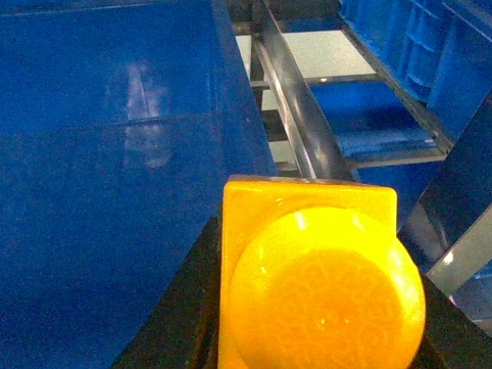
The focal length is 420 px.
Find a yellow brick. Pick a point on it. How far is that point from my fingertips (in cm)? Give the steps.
Where the fingertips would meet: pixel (285, 233), depth: about 10.0 cm
Yellow brick: pixel (316, 280), depth: about 6.1 cm
Ahead = object depth - fingertip depth = 6.1 - 10.0 = -3.9 cm
Right of the fingertips: about 0.1 cm
Down from the fingertips: about -0.2 cm
Straight-line distance = sqrt(ahead^2 + right^2 + down^2) = sqrt((-3.9)^2 + 0.1^2 + (-0.2)^2) = 3.9 cm
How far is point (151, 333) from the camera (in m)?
0.064
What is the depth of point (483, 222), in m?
0.216
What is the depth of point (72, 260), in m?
0.414
